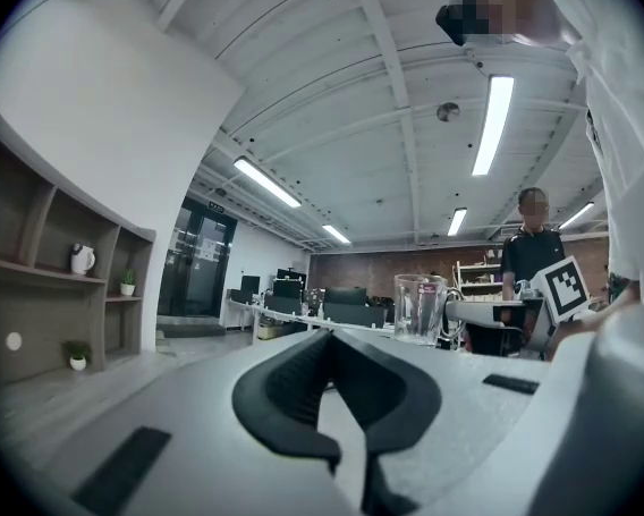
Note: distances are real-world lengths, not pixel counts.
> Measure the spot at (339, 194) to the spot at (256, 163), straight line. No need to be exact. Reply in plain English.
Straight-line distance, the spot at (339, 194) to the spot at (256, 163): 5 feet.
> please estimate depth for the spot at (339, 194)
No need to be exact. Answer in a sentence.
The camera sees the spot at (339, 194) at a depth of 10 feet.
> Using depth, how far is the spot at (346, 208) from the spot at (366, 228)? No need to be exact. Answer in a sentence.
Measured in 3D, the distance from the spot at (346, 208) to the spot at (366, 228) is 4 feet.
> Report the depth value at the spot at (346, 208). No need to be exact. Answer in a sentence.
The distance from the camera to the spot at (346, 208) is 11 feet.
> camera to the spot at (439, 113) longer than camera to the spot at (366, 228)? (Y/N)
N
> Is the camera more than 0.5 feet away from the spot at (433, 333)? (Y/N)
Y
